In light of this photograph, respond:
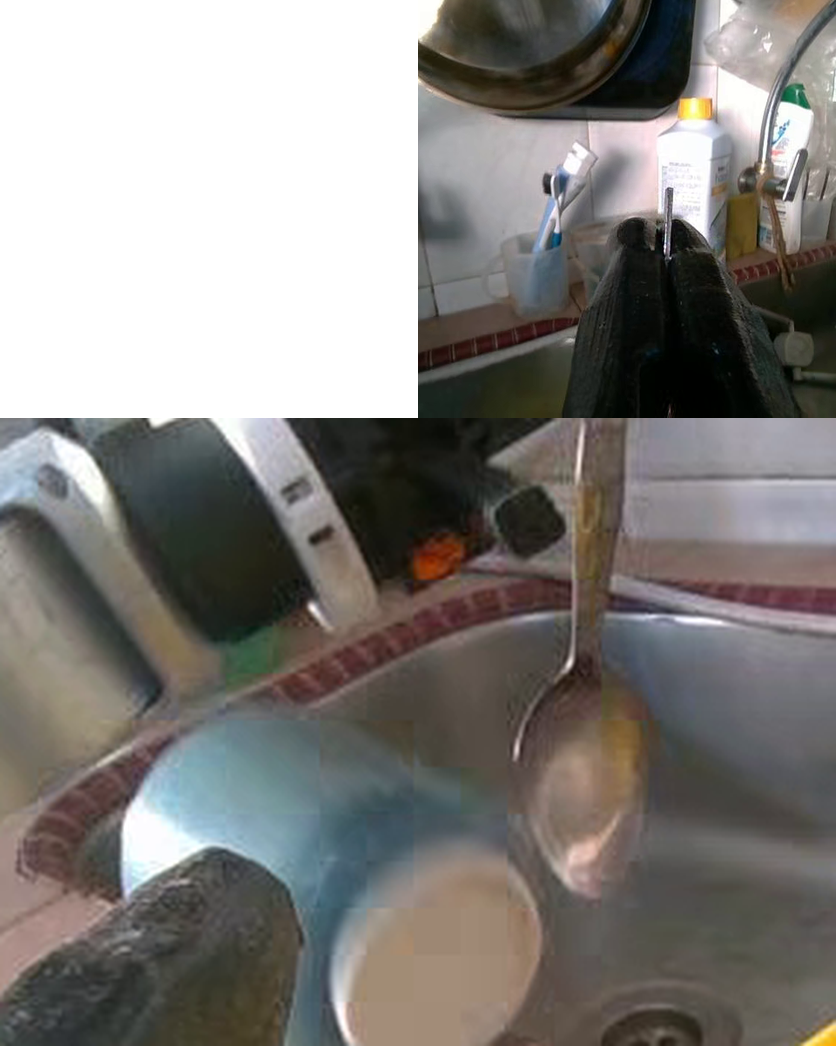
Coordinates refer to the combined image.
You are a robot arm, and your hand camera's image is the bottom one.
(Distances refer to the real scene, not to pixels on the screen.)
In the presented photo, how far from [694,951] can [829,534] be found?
0.771 feet

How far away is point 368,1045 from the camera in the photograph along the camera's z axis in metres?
0.272

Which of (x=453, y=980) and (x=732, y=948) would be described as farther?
(x=732, y=948)

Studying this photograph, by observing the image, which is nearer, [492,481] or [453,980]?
[492,481]

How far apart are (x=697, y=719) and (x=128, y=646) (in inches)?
17.25

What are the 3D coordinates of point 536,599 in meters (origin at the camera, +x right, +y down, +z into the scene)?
(0.069, -0.075, 0.677)

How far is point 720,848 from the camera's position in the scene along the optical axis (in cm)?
63.0

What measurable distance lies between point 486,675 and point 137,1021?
60.6 centimetres

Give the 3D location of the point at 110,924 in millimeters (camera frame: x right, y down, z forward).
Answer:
(-21, 14, 86)

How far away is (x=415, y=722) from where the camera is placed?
0.663m

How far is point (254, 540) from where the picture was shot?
0.231 meters

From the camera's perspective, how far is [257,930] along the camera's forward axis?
0.092 m

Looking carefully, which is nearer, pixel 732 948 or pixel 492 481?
pixel 492 481

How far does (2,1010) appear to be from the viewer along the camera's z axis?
7.5 cm

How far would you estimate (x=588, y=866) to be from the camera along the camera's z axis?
0.290 m

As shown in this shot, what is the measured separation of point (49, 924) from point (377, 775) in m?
0.197

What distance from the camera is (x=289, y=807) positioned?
0.282 metres
